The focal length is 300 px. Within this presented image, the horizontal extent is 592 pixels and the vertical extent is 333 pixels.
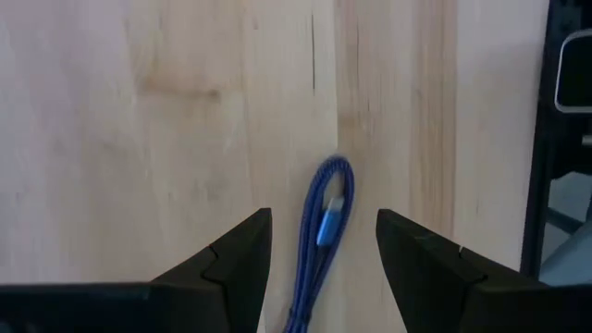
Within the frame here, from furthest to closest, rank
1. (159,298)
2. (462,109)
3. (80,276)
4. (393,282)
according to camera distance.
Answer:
1. (462,109)
2. (80,276)
3. (393,282)
4. (159,298)

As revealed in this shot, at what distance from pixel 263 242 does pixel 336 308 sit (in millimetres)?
108

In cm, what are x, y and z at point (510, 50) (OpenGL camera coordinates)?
(12.6, 7.1, -17.6)

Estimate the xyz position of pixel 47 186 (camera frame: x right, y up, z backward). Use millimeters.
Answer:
(-98, -7, -116)

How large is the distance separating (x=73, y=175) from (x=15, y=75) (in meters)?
0.040

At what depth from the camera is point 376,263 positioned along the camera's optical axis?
0.175 metres

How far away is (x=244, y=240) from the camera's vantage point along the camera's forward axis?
7.8 centimetres

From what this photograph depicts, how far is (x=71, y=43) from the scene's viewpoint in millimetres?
110

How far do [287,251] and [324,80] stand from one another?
88mm

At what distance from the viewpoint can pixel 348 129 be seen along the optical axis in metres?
0.153

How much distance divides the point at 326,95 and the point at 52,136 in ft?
0.379

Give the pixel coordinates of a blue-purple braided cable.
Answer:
[326, 220]

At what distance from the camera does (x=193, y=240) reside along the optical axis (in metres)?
0.139

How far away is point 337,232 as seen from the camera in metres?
0.153

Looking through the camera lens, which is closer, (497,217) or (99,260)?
(99,260)

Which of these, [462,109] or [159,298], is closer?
[159,298]

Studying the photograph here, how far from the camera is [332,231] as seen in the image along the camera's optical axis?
0.488 feet

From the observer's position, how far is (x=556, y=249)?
21.8cm
